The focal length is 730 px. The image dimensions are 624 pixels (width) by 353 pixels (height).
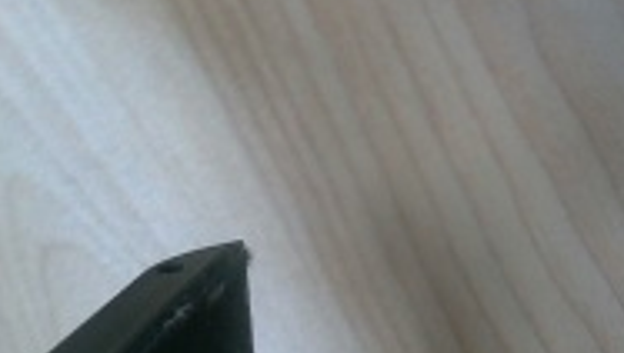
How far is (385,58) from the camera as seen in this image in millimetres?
159

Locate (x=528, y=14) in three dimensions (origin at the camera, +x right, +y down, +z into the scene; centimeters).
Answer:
(4.7, -3.5, 15.6)

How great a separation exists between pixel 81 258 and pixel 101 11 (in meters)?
0.052

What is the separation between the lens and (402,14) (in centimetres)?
15.9

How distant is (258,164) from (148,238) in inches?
1.09

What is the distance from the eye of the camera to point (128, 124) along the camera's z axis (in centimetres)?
16.4

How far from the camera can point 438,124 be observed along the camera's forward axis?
0.514ft

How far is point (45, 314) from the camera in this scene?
0.164 m

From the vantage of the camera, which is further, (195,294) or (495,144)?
(495,144)

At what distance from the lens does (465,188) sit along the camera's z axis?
15.5cm

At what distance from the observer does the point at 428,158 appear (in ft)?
0.513

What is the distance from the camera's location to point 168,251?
16.2 cm

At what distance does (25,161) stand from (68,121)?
0.040ft

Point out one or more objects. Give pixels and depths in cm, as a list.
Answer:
- light wooden tabletop (555, 104): 15.4 cm

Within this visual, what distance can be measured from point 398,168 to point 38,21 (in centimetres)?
8.0

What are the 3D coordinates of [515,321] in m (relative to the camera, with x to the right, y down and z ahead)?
(0.044, 0.032, 0.152)

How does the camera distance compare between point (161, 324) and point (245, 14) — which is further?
point (245, 14)
